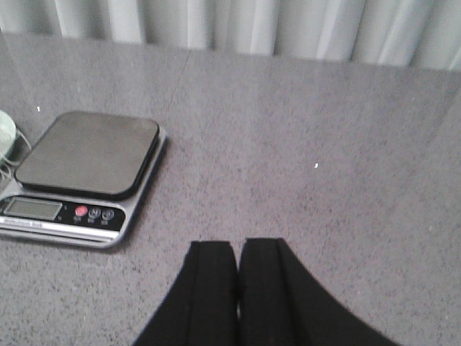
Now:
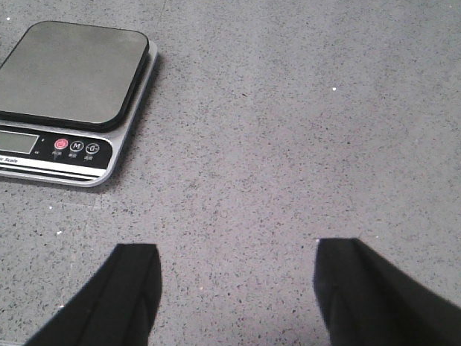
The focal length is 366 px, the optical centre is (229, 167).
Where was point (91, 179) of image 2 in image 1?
[105, 241]
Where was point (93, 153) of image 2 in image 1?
[108, 219]
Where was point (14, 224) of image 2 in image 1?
[34, 281]
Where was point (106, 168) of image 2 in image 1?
[119, 231]
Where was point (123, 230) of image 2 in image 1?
[131, 286]
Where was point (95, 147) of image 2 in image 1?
[110, 213]
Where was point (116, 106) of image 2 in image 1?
[130, 179]
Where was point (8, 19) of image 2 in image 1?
[38, 109]
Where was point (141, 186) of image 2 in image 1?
[149, 247]
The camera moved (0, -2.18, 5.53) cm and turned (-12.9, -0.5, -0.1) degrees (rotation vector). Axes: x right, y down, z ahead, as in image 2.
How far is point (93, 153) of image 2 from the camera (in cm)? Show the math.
Same point in image 1: (108, 219)
Lens distortion: small
Without the rotation = (108, 219) rotated by (12.9, 0.5, 0.1) degrees = (112, 136)
Shift in x = 112 - 93 = 19 px
Pixels from centre = 112 - 229 = -117 px
Depth = (focal length * move right - pixels from centre * move ahead) / shift = (366 * 0 - (-117) * 5.53) / 19 = (0 - (-647.01)) / 19 = 647.01 / 19 = 34.1 cm
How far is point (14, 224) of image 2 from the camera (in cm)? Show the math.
Same point in image 1: (34, 281)
Lens distortion: small
Without the rotation = (34, 281) rotated by (12.9, 0.5, 0.1) degrees = (46, 195)
Shift in x = 46 - 14 = 32 px
Pixels from centre = 46 - 229 = -183 px
Depth = (focal length * move right - pixels from centre * move ahead) / shift = (366 * 0 - (-183) * 5.53) / 32 = (0 - (-1011.99)) / 32 = 1011.99 / 32 = 31.6 cm
